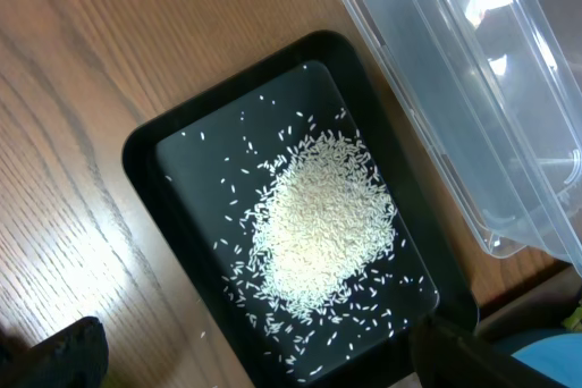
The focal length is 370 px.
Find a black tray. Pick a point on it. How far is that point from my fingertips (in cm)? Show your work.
Where the fingertips would meet: at (253, 335), depth ≈ 9.5 cm
Black tray: at (311, 79), depth ≈ 29.9 cm
Ahead = object depth − fingertip depth = 29.9 − 9.5 = 20.4 cm
Right of the fingertips ≈ 4.5 cm
Down from the fingertips ≈ -13.5 cm
Total distance = √(ahead² + right² + down²) = √(20.4² + 4.5² + (-13.5)²) = 24.9 cm
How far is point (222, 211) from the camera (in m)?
0.303
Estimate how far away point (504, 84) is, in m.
0.316
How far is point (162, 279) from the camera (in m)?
0.308
